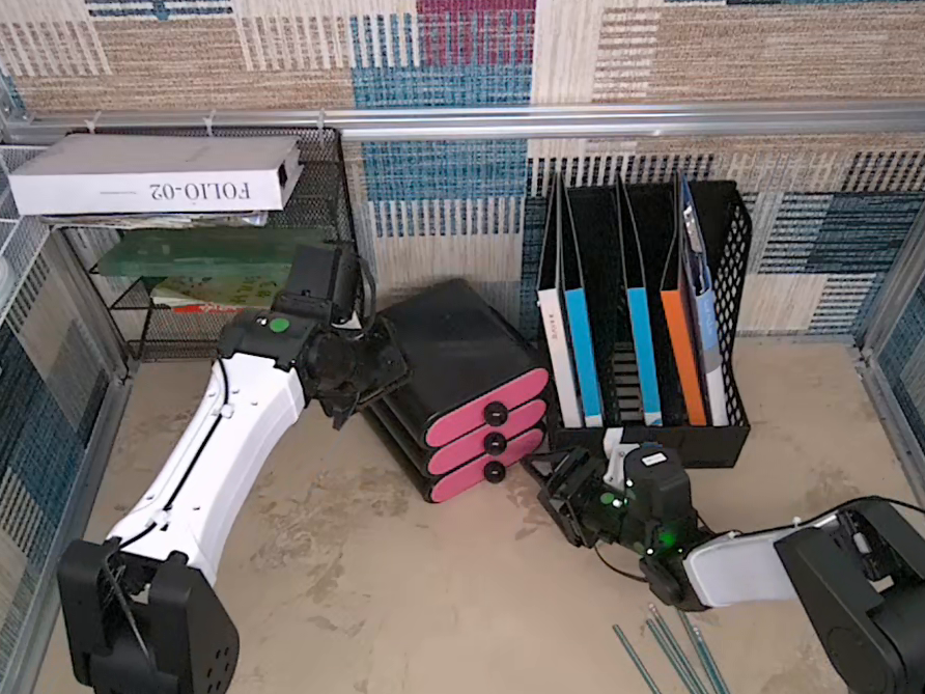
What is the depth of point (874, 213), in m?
1.100
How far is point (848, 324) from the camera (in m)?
1.262
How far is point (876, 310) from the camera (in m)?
1.210
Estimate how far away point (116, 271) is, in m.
0.941
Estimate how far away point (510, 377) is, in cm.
95.9
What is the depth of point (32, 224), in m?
0.811
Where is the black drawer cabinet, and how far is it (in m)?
(459, 388), 0.946 m
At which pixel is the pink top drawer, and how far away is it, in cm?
(487, 410), 94.7 cm
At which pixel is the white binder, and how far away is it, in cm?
(556, 331), 90.4 cm
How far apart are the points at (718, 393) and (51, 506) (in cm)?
89.9
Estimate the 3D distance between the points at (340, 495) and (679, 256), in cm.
53.2
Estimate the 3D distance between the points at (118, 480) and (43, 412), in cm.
13.4
